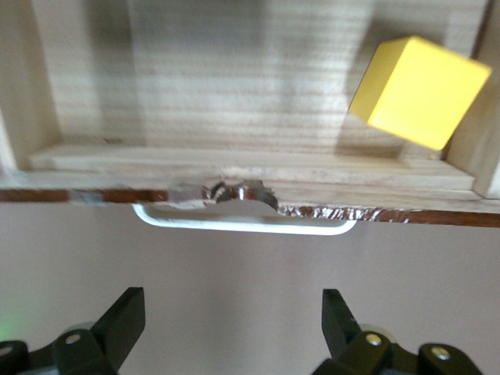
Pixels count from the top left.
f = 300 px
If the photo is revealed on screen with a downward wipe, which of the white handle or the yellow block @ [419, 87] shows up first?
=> the yellow block
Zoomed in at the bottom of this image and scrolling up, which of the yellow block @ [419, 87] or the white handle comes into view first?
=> the white handle
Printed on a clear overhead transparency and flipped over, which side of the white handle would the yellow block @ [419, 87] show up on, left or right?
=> left
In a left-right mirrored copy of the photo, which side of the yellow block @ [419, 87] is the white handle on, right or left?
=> right
